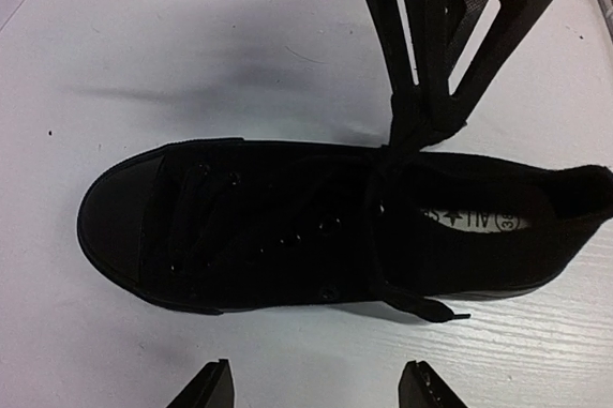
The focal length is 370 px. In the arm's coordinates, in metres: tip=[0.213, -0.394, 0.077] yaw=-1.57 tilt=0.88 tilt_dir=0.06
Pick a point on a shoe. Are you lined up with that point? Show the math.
Shoe: pixel (205, 226)
Spot straight below the gripper: (334, 366)
Gap right in the picture ≈ -0.051 m
Gap up in the picture ≈ 0.057 m
Picture right, in the arm's axes = (cos(yaw), sin(yaw)) = (cos(-1.57), sin(-1.57)) = (0.001, -1.000)
Picture up, in the arm's axes = (-sin(yaw), cos(yaw)) = (1.000, 0.001)
Move = gap right × picture right + gap up × picture up = -0.051 × (0.001, -1.000) + 0.057 × (1.000, 0.001) = (0.057, 0.051) m
New position = tip + move = (0.213, -0.394) + (0.057, 0.051) = (0.270, -0.343) m
Distance to move = √(0.057² + 0.051²) = 0.076 m
Lined up (within 0.02 m)? 0.076 ≥ 0.02, so no
